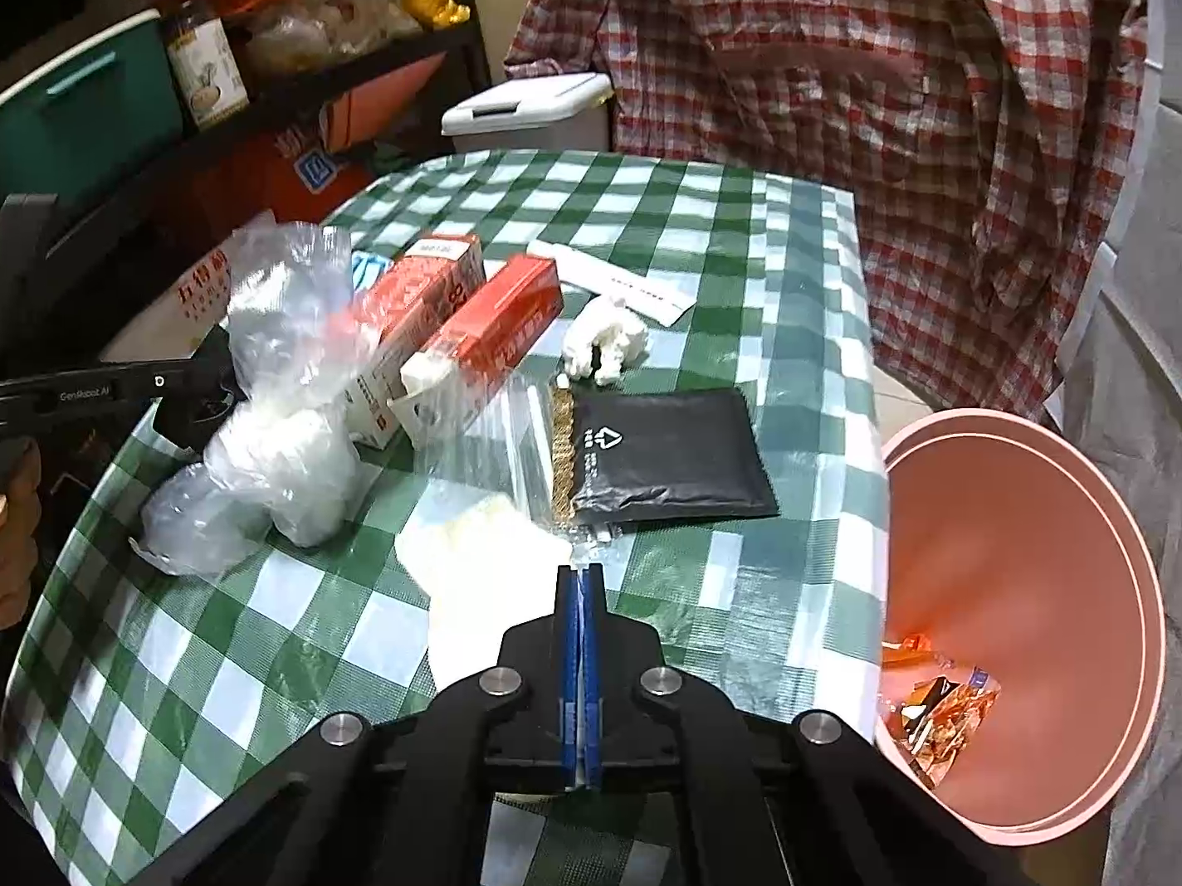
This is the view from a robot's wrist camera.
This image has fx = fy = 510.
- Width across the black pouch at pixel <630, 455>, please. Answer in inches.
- Width-wise, the black pouch at pixel <630, 455> comes in at 3.3 in.
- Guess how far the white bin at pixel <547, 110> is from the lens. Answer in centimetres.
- The camera is separated from the white bin at pixel <547, 110> by 52.3 cm.
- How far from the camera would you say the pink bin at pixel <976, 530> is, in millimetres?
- In this image, the depth of the pink bin at pixel <976, 530> is roughly 288 mm.
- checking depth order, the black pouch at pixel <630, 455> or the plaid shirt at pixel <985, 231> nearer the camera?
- In the comparison between the black pouch at pixel <630, 455> and the plaid shirt at pixel <985, 231>, the closer to the camera is the black pouch.
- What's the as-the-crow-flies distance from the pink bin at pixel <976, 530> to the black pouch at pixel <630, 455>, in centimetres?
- In the real scene, the pink bin at pixel <976, 530> and the black pouch at pixel <630, 455> are separated by 29.1 cm, point to point.
